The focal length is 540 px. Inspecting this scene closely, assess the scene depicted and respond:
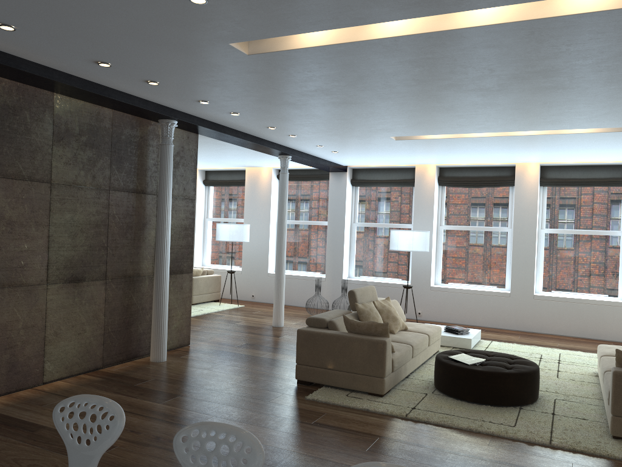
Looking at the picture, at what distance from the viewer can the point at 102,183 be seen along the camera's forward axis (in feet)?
19.5

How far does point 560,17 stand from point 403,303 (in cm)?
781

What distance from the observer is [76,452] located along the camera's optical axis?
2416 millimetres

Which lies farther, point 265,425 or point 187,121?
point 187,121

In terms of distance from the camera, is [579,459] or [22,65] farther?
[22,65]

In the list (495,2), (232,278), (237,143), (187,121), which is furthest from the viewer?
(232,278)

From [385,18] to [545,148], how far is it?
5386 mm

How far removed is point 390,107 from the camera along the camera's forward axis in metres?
5.77

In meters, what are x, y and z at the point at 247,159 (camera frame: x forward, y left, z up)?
(10.62, 1.25, 1.46)

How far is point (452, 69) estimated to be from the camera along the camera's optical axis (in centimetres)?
437

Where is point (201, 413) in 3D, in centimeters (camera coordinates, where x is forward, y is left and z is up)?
(473, 96, -158)

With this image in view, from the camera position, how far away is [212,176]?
42.6ft

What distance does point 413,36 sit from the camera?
3.68 metres

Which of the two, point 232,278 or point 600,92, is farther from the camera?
point 232,278

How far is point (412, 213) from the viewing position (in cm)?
1093

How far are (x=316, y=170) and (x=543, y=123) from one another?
6.12m

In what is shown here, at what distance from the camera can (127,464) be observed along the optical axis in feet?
12.0

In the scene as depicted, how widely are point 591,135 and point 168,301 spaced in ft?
19.1

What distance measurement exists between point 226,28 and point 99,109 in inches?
109

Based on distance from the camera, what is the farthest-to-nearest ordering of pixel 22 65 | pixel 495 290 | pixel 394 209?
pixel 394 209 > pixel 495 290 > pixel 22 65

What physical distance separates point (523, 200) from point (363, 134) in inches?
153

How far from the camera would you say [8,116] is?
4924 millimetres

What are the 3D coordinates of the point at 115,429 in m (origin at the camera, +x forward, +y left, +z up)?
(2.33, 0.84, -0.85)
